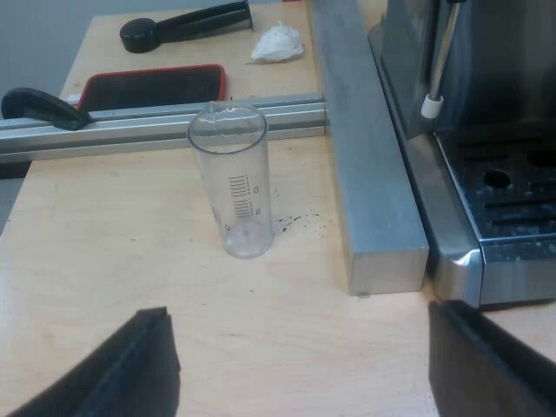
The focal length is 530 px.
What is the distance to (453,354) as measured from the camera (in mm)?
103

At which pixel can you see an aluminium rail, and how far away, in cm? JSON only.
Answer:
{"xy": [130, 127], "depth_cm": 48.8}

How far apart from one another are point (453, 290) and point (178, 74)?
1.239ft

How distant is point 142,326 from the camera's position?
0.104 metres

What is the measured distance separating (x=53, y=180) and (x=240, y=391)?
0.276m

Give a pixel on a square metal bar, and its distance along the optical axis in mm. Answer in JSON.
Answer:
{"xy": [365, 165], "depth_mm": 396}

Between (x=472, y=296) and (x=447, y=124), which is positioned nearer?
(x=472, y=296)

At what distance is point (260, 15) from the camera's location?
0.676 m

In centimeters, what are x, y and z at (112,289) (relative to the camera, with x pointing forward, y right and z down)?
(39.8, -13.0, 5.1)

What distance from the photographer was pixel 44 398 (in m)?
0.081

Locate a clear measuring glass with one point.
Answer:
(234,179)

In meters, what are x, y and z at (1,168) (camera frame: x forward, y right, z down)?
(0.509, -0.272, -0.051)

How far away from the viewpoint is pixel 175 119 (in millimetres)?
495

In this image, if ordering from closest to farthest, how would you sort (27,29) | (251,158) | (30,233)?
(251,158), (30,233), (27,29)

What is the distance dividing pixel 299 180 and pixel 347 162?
0.076 m

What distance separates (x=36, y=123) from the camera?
49.8cm

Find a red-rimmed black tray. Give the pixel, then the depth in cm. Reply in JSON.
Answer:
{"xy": [152, 87], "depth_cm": 55.8}

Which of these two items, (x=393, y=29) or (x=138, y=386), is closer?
(x=138, y=386)

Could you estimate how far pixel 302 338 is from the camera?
0.360 m

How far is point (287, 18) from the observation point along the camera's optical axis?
66.4 cm

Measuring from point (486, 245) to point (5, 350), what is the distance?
1.086 feet
